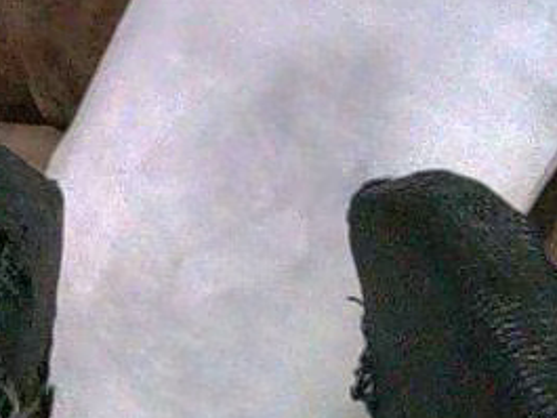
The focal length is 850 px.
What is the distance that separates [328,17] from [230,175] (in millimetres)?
77

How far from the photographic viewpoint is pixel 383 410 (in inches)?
3.96

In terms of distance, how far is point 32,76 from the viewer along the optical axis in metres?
0.696

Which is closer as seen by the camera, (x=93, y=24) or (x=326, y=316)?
(x=326, y=316)

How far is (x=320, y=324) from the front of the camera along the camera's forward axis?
0.358m

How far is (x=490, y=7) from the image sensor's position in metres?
0.338

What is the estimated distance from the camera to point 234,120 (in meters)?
0.364

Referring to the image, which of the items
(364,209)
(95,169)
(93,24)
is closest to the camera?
(364,209)

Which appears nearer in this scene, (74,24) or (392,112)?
(392,112)

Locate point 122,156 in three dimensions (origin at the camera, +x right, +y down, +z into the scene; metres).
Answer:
(-0.073, -0.024, 0.393)

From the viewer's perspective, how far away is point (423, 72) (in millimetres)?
341

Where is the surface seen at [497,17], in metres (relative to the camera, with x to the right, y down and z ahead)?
(0.082, -0.073, 0.337)

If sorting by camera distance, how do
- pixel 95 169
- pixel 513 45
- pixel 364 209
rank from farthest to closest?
pixel 95 169
pixel 513 45
pixel 364 209

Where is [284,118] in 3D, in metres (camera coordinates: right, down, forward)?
(0.002, -0.037, 0.354)

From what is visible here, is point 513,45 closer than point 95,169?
Yes

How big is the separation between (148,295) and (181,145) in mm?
67

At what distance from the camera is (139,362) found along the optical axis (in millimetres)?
378

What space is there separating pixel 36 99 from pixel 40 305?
0.674 metres

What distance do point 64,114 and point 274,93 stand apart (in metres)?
0.400

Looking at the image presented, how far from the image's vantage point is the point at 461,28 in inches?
13.35

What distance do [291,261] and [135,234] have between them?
0.074 meters

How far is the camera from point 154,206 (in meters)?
0.377
